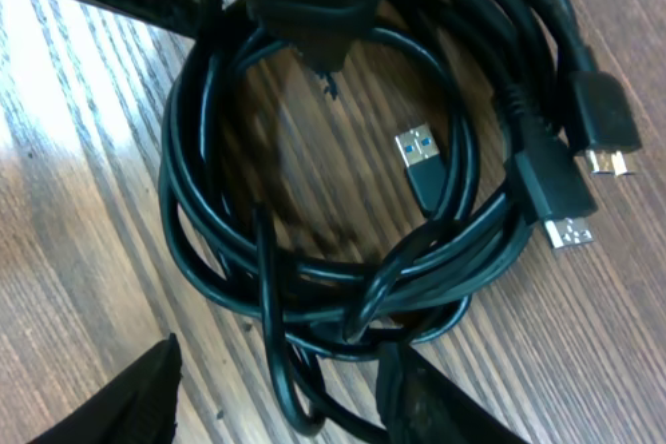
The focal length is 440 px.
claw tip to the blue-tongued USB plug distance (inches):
4
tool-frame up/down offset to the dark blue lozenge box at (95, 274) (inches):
not in view
